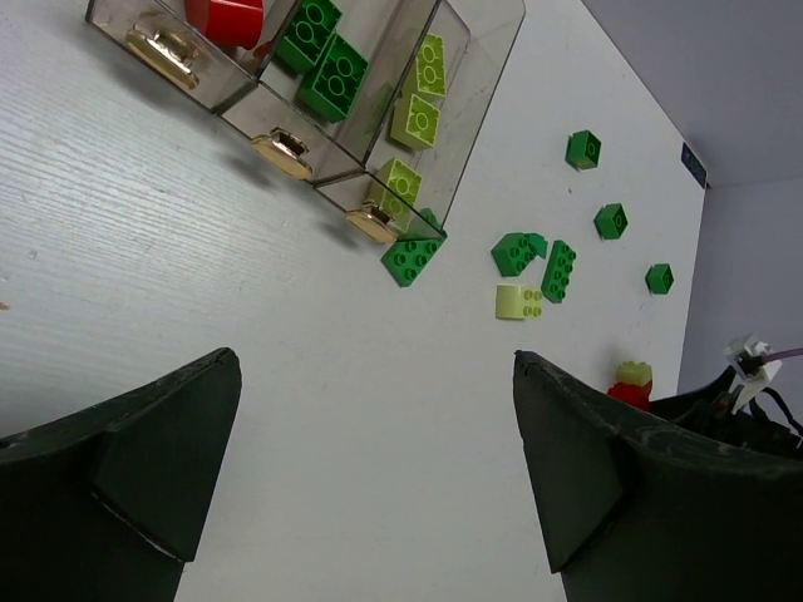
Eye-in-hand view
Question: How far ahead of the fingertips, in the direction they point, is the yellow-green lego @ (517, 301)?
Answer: 22.7 centimeters

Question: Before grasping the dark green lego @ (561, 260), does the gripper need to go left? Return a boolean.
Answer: false

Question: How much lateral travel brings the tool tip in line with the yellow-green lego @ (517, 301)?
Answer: right by 12.6 centimeters

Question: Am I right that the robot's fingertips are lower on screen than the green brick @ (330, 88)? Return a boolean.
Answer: true

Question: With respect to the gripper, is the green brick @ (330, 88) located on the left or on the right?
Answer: left

